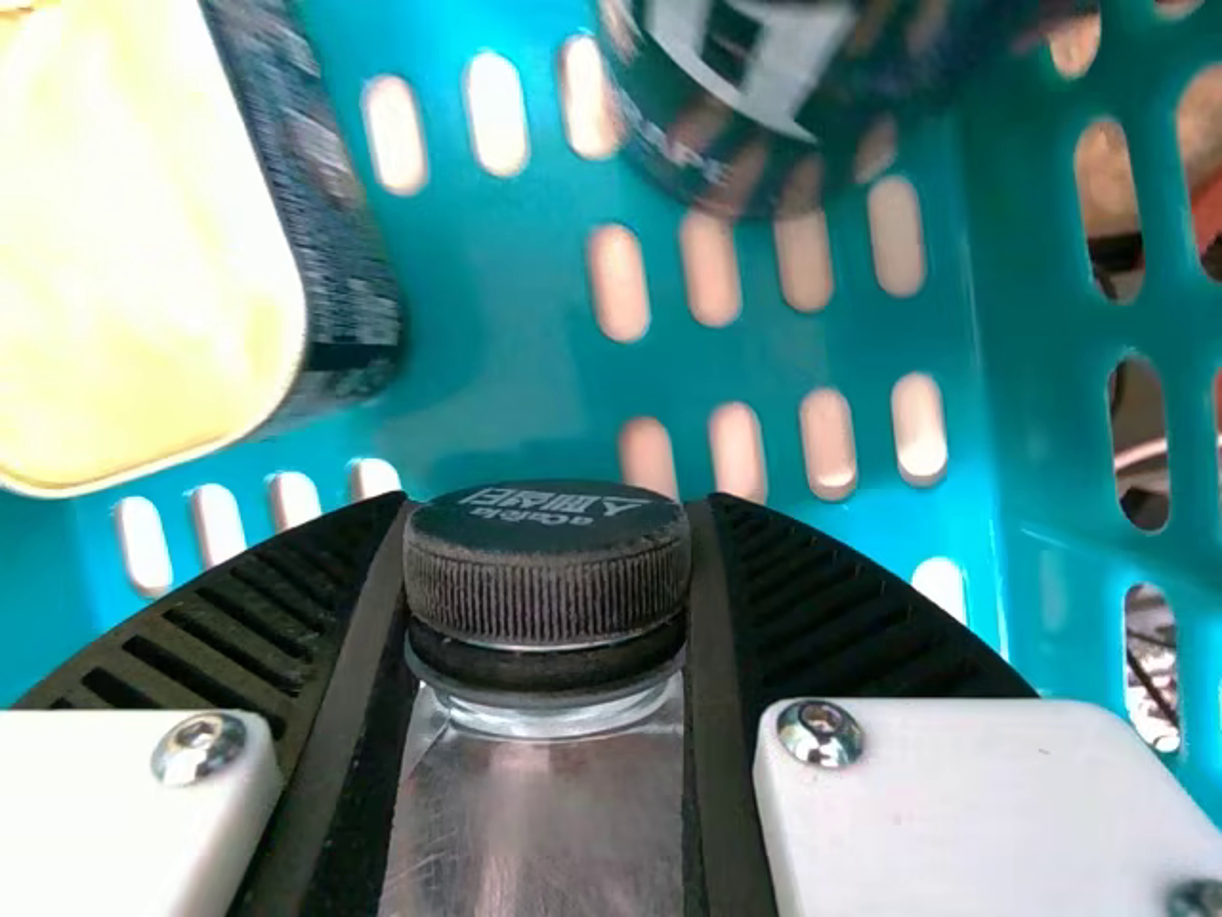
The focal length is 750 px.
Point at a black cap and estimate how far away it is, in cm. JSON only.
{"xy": [537, 581], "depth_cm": 9.0}
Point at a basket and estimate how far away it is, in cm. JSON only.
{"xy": [969, 478], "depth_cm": 14.6}
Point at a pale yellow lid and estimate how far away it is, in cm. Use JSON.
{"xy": [155, 300], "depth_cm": 9.9}
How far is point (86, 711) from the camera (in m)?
0.07
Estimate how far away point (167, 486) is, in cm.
15.6
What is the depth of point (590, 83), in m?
0.14
